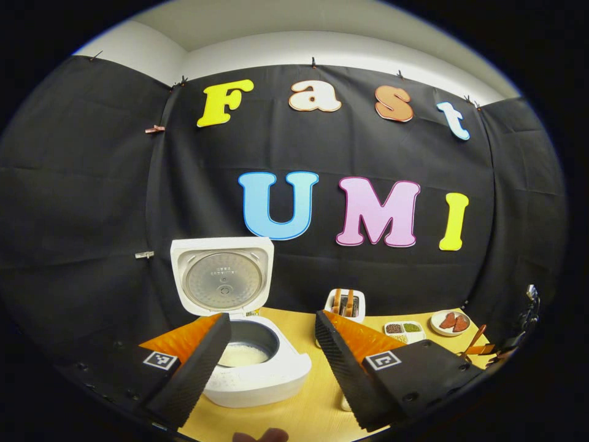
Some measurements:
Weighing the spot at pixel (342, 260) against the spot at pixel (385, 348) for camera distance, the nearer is the spot at pixel (385, 348).
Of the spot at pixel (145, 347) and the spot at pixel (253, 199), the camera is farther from the spot at pixel (253, 199).
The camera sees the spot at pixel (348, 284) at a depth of 792mm.
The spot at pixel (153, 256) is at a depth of 815mm.
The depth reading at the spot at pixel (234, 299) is 473mm.
